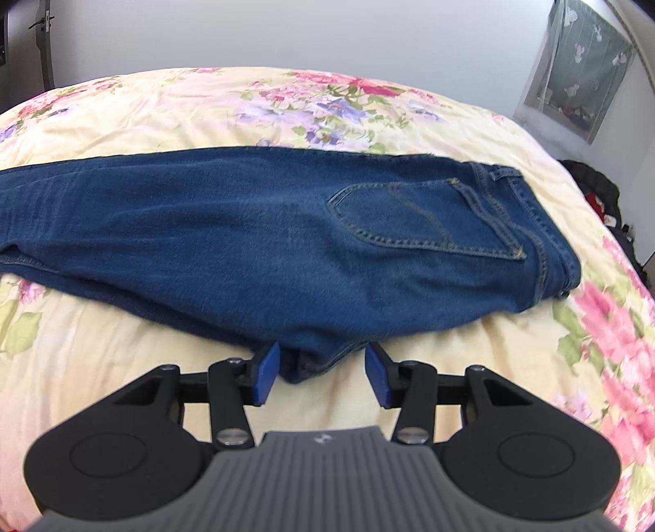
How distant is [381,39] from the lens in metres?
1.362

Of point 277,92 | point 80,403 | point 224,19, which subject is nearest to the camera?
point 80,403

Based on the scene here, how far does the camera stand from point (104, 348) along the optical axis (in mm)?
183

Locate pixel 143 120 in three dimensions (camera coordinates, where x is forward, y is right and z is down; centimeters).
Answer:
(41.8, -31.5, -26.9)

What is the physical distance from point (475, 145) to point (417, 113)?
0.454 feet

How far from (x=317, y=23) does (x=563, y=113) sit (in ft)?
6.057

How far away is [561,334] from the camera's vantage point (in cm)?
24.4

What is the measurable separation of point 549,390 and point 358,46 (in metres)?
1.871

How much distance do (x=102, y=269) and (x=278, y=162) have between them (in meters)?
0.221

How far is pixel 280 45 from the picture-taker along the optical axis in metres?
1.414

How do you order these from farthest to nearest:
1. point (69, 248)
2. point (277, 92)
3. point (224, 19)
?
point (224, 19) → point (277, 92) → point (69, 248)

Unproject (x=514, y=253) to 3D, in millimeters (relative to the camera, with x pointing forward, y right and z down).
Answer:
(247, 178, -20)

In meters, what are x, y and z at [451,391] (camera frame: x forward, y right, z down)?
(0.085, 0.040, 0.037)

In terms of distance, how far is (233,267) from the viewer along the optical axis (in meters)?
0.230

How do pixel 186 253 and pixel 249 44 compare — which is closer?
pixel 186 253

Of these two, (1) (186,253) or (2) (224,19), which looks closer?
(1) (186,253)

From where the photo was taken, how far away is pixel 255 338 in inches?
7.34

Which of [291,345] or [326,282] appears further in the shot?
[326,282]

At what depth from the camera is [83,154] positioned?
34.3cm

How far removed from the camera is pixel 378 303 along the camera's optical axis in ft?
0.727

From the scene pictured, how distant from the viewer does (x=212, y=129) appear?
1.342 ft

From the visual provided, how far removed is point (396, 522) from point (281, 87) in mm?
679

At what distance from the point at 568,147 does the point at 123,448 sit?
2.800 m
